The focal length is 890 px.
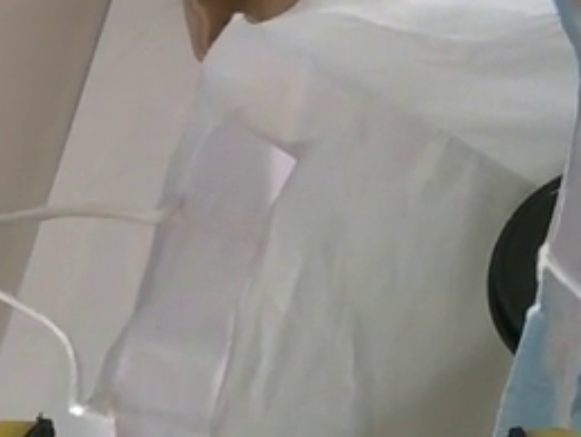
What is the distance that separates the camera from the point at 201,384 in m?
0.30

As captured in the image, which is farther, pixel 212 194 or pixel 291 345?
pixel 291 345

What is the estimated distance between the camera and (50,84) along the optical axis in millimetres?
916

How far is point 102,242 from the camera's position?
0.75 meters

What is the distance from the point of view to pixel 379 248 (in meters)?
0.35

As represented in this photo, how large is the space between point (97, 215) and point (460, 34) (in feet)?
1.80

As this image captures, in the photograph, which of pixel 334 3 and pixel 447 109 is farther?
pixel 447 109

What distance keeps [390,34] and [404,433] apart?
0.18 m

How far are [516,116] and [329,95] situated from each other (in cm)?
7.0

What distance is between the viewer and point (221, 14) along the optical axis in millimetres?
589

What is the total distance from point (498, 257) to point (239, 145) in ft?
0.40

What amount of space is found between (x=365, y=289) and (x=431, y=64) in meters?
0.10

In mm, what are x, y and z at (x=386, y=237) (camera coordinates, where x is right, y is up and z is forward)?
(38, -7, 355)

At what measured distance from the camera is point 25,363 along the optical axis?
30.54 inches

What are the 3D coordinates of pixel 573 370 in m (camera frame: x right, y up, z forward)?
(0.070, -0.037, 0.223)

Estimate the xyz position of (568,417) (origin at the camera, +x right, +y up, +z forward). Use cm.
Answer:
(6.8, -4.9, 22.3)

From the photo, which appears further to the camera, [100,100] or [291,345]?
[100,100]

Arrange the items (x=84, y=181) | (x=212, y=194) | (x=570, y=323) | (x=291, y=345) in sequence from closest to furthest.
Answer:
(x=570, y=323), (x=212, y=194), (x=291, y=345), (x=84, y=181)

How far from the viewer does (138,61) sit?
79.6 centimetres

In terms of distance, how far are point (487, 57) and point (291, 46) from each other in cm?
6.3

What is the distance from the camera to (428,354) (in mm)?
380

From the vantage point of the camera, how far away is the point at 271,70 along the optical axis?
29.5cm

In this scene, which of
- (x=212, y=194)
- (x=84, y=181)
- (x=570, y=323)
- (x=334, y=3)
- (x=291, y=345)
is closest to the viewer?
(x=570, y=323)
